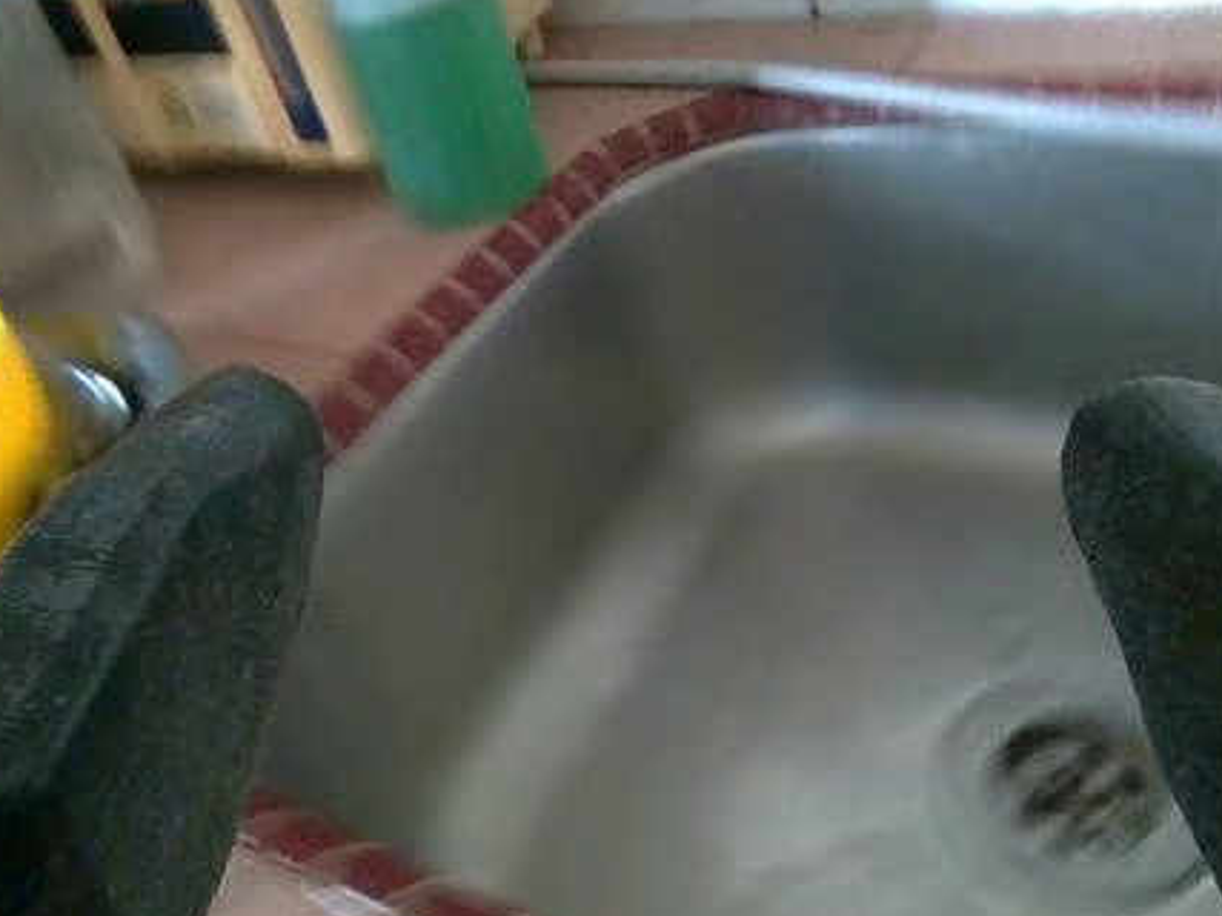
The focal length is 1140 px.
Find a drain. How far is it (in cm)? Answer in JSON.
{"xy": [1045, 785], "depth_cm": 35.4}
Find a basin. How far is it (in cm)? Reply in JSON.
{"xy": [702, 645], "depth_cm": 42.7}
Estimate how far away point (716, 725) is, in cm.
39.9
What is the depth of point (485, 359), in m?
0.38
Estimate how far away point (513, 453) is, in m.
0.40
